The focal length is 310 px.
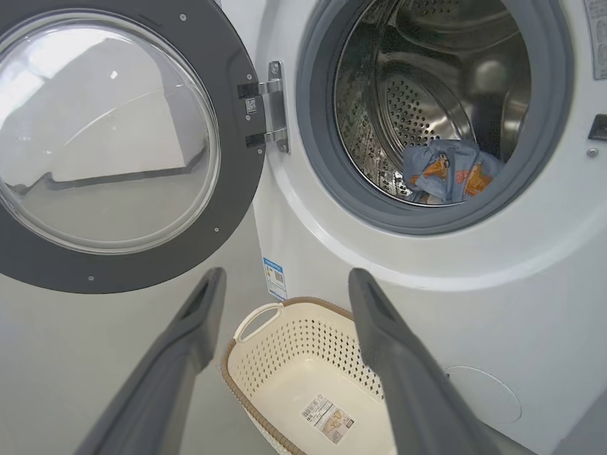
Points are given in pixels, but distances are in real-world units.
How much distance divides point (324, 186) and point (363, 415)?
14.85 inches

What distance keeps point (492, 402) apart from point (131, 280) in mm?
544

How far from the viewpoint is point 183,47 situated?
0.364 metres

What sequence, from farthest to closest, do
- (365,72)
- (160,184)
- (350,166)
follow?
(365,72) > (350,166) > (160,184)

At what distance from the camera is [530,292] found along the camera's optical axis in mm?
344

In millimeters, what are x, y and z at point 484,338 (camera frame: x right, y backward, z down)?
(224, -406, 139)

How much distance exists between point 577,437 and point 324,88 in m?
0.542

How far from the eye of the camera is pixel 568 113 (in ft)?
0.900

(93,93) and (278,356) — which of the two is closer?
(93,93)

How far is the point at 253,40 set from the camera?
42.9 centimetres

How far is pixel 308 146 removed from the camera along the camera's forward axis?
480 millimetres

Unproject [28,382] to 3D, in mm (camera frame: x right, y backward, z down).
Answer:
(-568, -580, 322)

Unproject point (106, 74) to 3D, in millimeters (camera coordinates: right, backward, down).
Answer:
(-218, -323, -170)

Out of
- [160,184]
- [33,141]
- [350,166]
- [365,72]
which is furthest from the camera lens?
[365,72]

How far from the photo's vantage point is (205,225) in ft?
1.563

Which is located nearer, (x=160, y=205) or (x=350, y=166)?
(x=160, y=205)

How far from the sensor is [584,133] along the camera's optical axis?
0.273 m

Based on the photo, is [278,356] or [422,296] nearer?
[422,296]

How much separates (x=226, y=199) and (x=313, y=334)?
0.302 meters

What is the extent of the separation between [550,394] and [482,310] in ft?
0.393

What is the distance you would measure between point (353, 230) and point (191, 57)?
0.330 m

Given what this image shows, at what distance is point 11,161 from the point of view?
12.05 inches

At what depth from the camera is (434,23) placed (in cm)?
56.8
